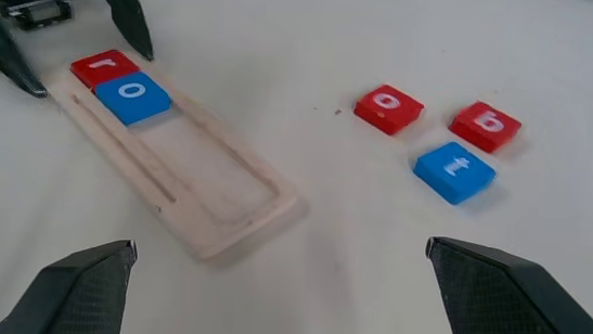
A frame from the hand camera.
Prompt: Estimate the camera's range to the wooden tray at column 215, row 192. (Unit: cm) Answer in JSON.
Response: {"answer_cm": 22.2}

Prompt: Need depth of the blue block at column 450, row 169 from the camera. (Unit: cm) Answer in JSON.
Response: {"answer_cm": 22.9}

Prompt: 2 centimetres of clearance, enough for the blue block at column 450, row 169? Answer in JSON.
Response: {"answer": false}

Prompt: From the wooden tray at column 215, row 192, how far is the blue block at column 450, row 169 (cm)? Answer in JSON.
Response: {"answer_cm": 12.6}

